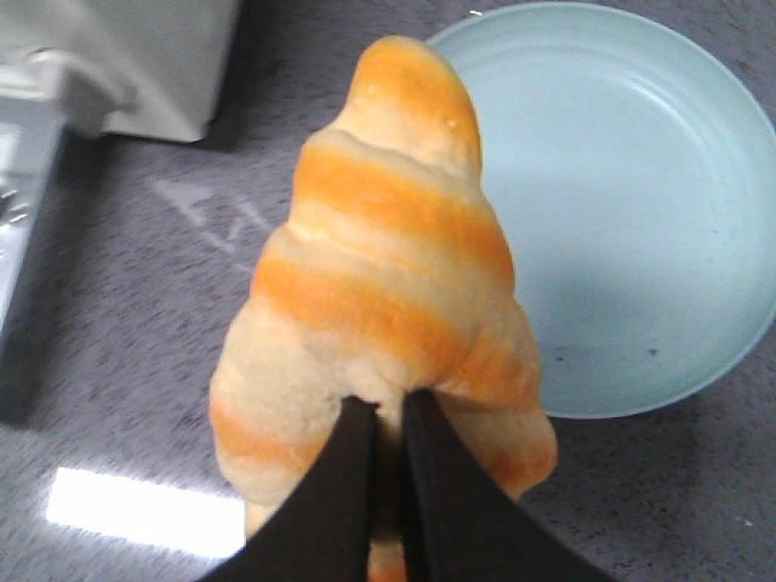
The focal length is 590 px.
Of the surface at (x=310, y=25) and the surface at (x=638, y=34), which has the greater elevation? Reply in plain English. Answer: The one that's higher is the surface at (x=638, y=34).
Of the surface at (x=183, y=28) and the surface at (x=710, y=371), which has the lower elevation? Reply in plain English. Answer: Of the surface at (x=183, y=28) and the surface at (x=710, y=371), the surface at (x=710, y=371) is lower.
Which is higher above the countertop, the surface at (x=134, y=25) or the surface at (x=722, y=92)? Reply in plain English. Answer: Of the surface at (x=134, y=25) and the surface at (x=722, y=92), the surface at (x=134, y=25) is higher.
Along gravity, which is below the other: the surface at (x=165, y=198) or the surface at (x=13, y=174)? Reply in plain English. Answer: Of the surface at (x=165, y=198) and the surface at (x=13, y=174), the surface at (x=165, y=198) is lower.
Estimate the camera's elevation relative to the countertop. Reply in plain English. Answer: The lens's height over the countertop is 11.3 in.
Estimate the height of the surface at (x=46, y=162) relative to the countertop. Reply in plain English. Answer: Relative to the countertop, the height of the surface at (x=46, y=162) is 1.5 in.
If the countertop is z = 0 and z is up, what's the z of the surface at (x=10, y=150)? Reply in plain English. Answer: Measured up from the countertop, the surface at (x=10, y=150) is at 1.5 in.
